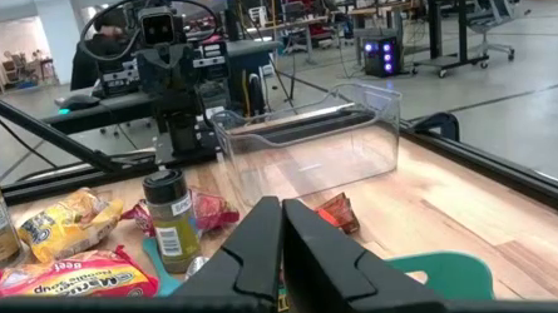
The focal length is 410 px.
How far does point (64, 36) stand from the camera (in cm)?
432.9

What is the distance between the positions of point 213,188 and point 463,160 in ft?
1.189

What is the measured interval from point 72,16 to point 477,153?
479.1 cm

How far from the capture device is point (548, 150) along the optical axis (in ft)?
8.752

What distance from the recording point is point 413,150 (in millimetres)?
664

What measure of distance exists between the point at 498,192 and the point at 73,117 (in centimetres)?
104.1

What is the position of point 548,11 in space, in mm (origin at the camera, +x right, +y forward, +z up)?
(3587, 5704, 1943)

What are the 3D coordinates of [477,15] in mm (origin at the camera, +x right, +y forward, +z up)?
(2276, 4866, 1635)

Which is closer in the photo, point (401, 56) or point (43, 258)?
point (43, 258)

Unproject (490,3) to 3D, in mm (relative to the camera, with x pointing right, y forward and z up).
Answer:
(2407, 4818, 1760)

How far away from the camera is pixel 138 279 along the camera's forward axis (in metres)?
0.381

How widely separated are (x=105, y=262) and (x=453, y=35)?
540.2cm

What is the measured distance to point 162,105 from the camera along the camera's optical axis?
70.6cm

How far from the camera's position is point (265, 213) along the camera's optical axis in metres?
0.093

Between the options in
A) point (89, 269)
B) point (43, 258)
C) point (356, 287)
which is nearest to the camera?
point (356, 287)

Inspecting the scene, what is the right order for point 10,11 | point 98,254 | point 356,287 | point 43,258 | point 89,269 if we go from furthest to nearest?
point 10,11 > point 43,258 > point 98,254 > point 89,269 > point 356,287

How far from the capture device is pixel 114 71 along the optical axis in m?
0.545

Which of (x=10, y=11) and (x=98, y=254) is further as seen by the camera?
(x=10, y=11)

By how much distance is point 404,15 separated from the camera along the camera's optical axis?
16.447 feet

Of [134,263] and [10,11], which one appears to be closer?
[134,263]

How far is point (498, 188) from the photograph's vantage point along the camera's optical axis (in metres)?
0.516

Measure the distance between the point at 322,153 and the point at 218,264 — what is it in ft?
1.604

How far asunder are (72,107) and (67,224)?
0.781 metres
